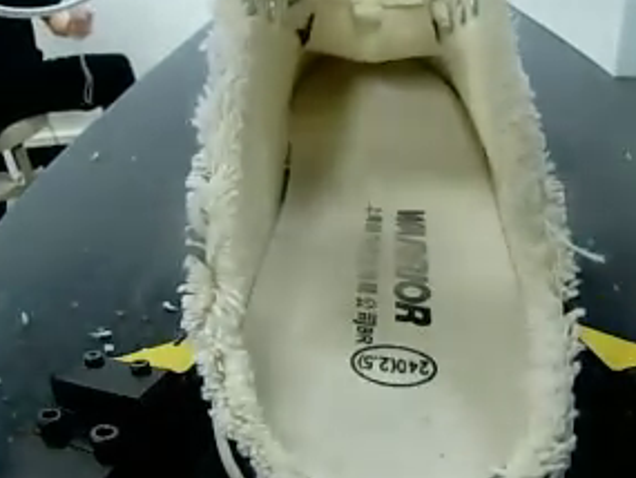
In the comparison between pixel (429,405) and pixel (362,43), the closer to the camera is pixel (429,405).
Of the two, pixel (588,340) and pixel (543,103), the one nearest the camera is pixel (588,340).
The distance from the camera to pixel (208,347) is 0.082 meters.
